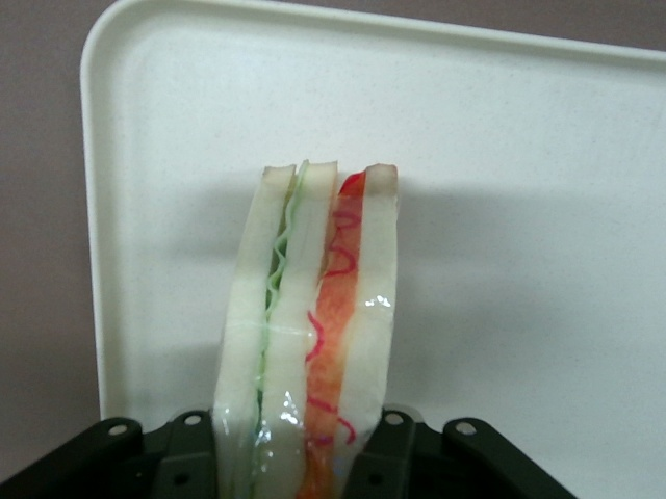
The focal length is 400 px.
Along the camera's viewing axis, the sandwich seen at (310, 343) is 11.3 centimetres out.
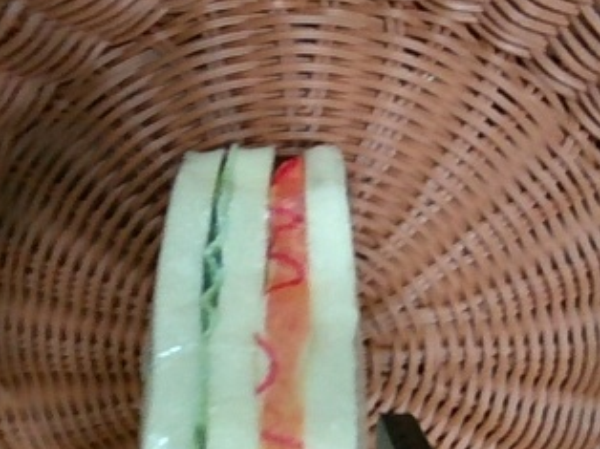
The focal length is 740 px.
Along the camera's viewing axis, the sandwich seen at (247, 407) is 17.5 centimetres out.
